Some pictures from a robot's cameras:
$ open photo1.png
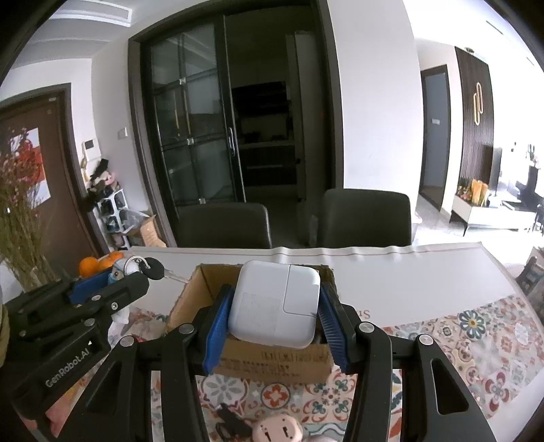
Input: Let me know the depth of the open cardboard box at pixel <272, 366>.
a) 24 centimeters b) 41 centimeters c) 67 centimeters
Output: a) 24 centimeters
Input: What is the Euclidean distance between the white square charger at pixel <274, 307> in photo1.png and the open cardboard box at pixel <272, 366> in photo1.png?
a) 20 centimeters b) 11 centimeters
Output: a) 20 centimeters
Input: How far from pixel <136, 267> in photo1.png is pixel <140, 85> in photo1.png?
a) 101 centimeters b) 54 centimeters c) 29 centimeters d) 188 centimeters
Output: d) 188 centimeters
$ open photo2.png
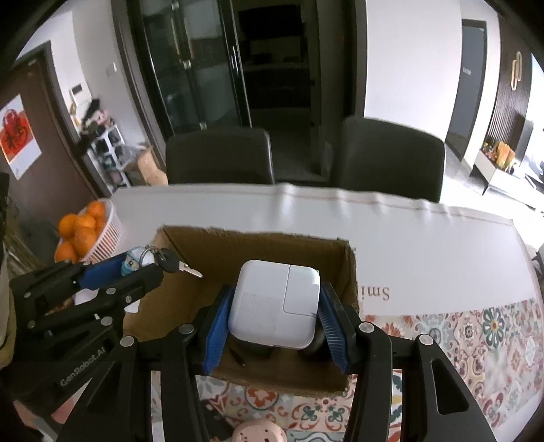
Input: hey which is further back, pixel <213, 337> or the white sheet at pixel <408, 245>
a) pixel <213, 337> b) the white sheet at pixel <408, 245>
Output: b) the white sheet at pixel <408, 245>
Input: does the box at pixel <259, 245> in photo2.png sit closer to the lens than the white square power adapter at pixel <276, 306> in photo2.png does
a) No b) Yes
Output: a) No
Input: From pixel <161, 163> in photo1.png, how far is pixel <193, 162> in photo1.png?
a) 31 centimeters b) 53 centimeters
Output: a) 31 centimeters
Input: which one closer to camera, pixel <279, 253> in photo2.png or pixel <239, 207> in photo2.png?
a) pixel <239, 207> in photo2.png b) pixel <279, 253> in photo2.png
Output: b) pixel <279, 253> in photo2.png
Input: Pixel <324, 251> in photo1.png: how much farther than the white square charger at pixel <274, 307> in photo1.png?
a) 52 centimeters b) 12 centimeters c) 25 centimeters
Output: a) 52 centimeters
